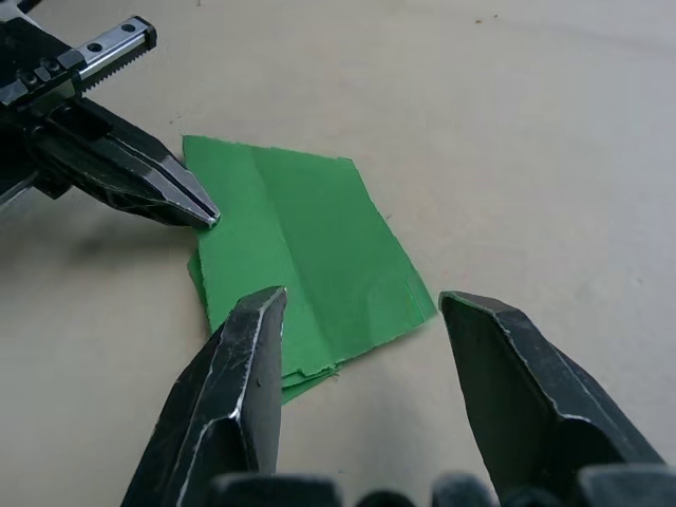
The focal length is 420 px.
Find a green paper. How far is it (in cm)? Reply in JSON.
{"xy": [301, 227], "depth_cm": 16.9}
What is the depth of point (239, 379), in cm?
6.4
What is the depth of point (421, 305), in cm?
13.9
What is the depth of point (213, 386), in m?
0.06
